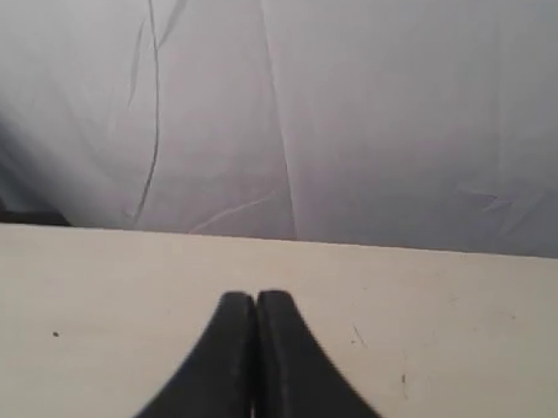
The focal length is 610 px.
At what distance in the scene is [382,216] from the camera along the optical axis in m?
0.767

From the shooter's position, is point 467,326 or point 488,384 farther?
point 467,326

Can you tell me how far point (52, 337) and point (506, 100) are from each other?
0.511 m

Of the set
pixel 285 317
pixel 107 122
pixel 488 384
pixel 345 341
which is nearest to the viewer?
pixel 285 317

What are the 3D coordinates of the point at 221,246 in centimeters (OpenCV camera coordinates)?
(-6.5, 4.2, 68.2)

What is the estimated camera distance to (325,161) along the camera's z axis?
29.66 inches

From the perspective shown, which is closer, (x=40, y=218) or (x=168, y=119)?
(x=168, y=119)

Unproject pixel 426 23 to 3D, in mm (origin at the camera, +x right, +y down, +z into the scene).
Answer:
(153, -193, 628)

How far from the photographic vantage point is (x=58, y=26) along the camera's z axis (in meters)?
0.780

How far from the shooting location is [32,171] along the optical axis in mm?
976

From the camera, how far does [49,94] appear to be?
0.850 meters

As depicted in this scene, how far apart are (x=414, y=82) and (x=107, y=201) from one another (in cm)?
50.1

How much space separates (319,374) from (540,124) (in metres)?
0.631

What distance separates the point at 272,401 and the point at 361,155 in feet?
2.174

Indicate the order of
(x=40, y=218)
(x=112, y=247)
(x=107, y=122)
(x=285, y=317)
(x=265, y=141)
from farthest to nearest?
(x=40, y=218), (x=107, y=122), (x=265, y=141), (x=112, y=247), (x=285, y=317)

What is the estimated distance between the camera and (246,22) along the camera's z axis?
2.266ft

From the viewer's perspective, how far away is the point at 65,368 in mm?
517

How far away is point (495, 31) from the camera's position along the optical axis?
0.612 m

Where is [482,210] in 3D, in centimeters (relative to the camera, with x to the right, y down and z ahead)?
(23.6, 0.2, 71.9)

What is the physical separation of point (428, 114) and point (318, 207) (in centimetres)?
19.1

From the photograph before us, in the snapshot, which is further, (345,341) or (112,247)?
(112,247)

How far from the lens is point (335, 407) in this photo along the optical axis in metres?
0.079

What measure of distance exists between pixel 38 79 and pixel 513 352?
27.23 inches
